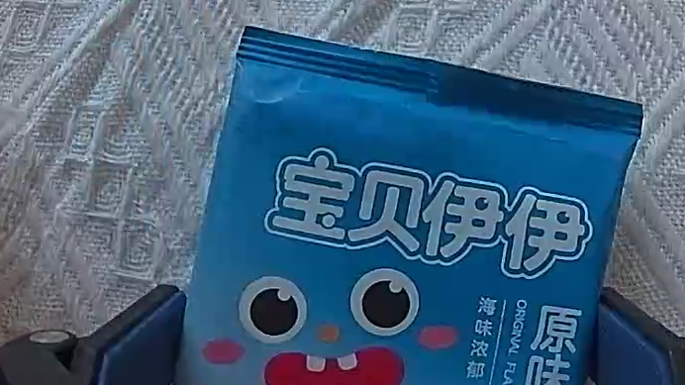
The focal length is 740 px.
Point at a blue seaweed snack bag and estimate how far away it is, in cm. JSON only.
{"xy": [404, 278], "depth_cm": 11.3}
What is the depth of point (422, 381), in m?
0.111
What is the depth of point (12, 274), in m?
0.154
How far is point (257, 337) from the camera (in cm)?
11.3
